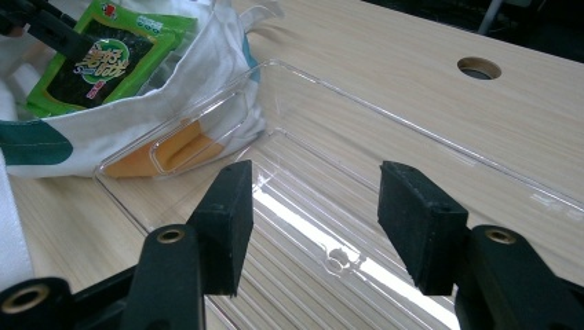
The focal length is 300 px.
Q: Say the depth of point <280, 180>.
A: 26.1 centimeters
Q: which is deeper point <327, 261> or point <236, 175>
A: point <327, 261>
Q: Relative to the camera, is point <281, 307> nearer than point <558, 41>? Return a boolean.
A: true
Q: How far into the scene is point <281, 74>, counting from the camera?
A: 36.2 centimeters
